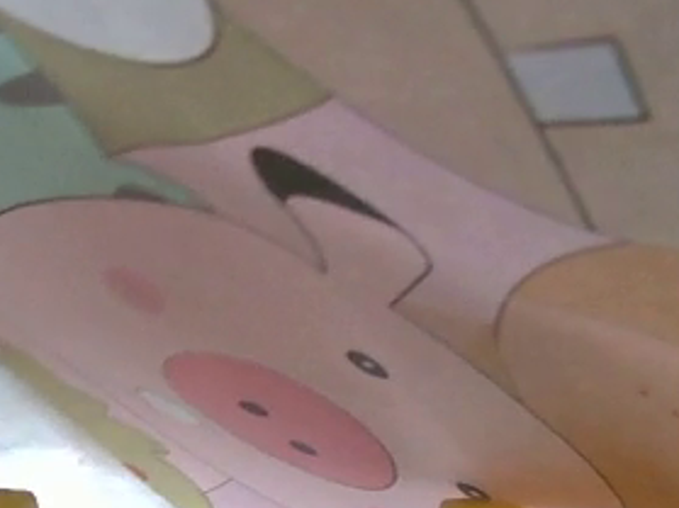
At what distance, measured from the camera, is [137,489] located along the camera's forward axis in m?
0.14

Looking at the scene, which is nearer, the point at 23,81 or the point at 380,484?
the point at 23,81

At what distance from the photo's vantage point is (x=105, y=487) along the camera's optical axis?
0.462 feet

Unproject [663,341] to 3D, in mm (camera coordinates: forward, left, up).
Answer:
(64, -20, -5)

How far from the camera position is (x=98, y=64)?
65 millimetres

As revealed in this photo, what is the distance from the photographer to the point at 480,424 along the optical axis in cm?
8.2

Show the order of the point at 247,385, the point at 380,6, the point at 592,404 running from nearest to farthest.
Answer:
the point at 380,6
the point at 592,404
the point at 247,385

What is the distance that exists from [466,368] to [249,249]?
0.02 metres

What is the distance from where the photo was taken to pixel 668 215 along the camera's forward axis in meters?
0.06

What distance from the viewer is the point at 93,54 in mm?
64

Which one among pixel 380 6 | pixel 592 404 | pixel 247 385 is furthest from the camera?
pixel 247 385

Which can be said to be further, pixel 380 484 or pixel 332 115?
pixel 380 484

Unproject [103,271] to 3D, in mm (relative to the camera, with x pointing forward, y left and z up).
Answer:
(88, 22, -2)

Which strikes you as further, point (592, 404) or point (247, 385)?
point (247, 385)

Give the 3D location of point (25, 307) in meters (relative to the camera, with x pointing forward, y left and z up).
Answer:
(0.101, 0.034, -0.006)

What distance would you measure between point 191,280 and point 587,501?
39 millimetres

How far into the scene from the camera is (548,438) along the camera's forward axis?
80mm

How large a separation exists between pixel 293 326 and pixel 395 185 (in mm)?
23

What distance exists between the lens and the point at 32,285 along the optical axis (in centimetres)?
9.6

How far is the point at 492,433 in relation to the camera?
8.2 centimetres

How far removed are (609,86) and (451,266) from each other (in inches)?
0.79
